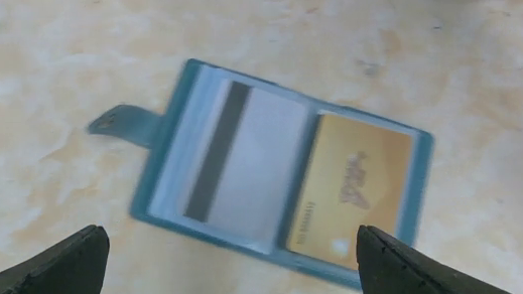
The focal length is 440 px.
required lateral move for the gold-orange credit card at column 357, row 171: Right
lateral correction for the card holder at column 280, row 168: Right 2.9 cm
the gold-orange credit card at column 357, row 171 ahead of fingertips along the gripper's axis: 8.5 cm
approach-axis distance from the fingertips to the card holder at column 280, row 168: 8.5 cm
